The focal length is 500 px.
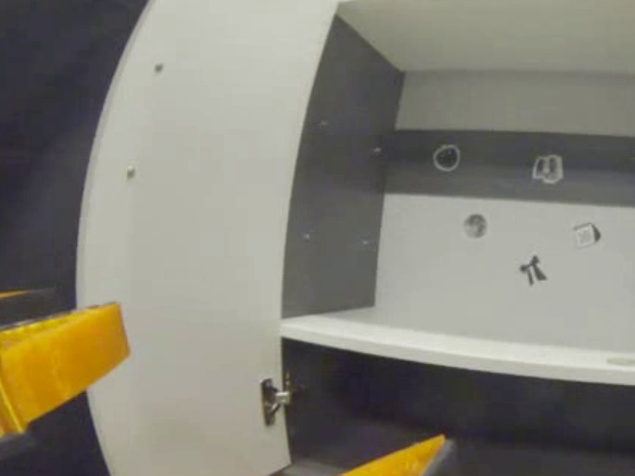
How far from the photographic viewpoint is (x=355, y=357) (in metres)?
0.71

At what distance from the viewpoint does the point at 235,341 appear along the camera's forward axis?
0.49m

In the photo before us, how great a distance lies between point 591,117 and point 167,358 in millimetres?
649

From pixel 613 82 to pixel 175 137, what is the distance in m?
0.60

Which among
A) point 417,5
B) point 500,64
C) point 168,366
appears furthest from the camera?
point 500,64

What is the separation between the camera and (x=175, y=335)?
1.392 ft

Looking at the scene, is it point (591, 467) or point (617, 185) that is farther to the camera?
point (617, 185)

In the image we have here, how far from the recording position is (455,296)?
0.71 m

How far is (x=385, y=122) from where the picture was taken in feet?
2.48

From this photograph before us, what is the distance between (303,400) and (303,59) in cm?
45.5

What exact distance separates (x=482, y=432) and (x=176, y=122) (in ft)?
1.93

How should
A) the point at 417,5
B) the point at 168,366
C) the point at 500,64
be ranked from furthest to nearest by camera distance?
the point at 500,64 → the point at 417,5 → the point at 168,366

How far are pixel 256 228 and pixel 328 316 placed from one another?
17.8 centimetres

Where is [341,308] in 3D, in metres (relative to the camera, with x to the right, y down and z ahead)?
(0.032, 0.111, 0.686)

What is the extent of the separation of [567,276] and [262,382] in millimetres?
445

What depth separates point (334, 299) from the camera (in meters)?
0.67

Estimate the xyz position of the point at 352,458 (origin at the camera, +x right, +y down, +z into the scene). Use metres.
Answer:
(0.017, 0.301, 0.549)

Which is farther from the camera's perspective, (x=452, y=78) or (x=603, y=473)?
(x=452, y=78)

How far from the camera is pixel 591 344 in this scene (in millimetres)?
585

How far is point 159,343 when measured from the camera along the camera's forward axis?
1.342 feet

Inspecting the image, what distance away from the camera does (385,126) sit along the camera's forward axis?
0.76m

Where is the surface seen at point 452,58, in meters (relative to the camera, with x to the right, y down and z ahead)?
(0.182, -0.314, 0.683)

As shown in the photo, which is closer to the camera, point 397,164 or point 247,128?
point 247,128
